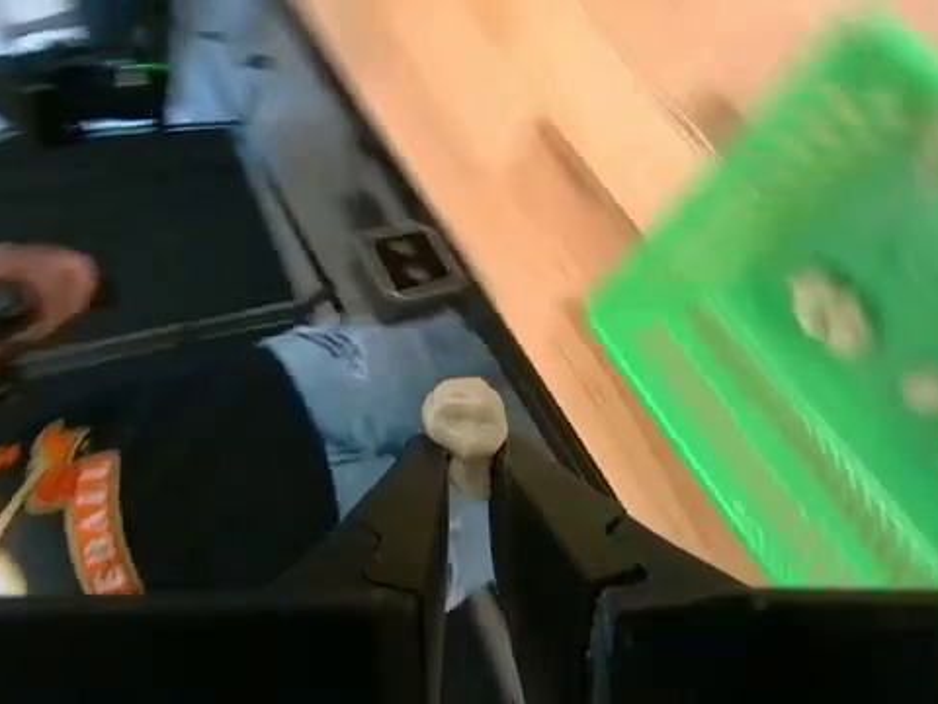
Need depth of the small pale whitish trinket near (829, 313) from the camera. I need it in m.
0.200 m
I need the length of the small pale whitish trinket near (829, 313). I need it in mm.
31 mm
